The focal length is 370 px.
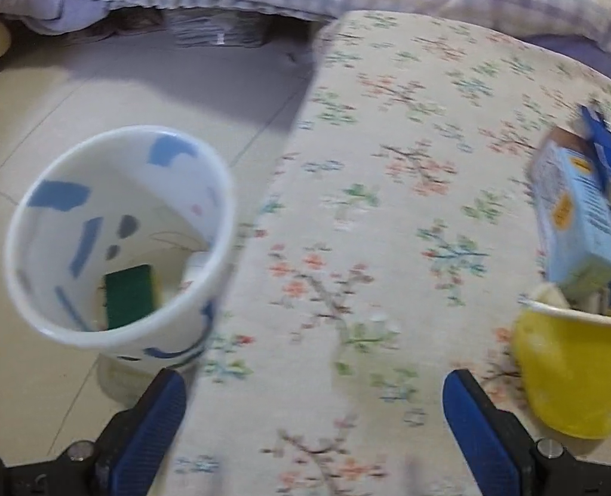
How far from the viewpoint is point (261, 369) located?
17.7cm

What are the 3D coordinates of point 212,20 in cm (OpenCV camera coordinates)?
(-24.3, -59.9, 80.8)

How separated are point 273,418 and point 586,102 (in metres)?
0.46

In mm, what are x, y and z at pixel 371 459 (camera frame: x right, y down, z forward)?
(31, 99, 150)

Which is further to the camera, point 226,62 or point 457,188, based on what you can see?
point 226,62

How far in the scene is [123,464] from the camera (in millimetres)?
64

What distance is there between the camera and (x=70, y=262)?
0.989 feet

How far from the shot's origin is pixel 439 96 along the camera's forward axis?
29.0cm

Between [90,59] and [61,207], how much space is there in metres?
0.93

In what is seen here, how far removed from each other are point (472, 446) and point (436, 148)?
0.724ft

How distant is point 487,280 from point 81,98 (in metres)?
0.99

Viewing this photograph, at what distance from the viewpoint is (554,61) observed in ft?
1.09

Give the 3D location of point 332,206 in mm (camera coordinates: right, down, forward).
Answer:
(17, -26, 229)

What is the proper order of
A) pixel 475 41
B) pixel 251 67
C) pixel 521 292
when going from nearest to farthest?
pixel 521 292, pixel 475 41, pixel 251 67

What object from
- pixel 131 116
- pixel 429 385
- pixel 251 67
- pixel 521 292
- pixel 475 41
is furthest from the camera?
pixel 251 67

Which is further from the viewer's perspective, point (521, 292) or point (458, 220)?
point (458, 220)

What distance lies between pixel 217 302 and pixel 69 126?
790 millimetres

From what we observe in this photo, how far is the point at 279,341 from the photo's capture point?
184 millimetres

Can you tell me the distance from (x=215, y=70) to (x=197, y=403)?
2.801ft

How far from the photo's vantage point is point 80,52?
911 mm

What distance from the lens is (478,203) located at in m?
0.23

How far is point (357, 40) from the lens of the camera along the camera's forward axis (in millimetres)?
345

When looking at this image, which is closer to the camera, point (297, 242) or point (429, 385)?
point (429, 385)
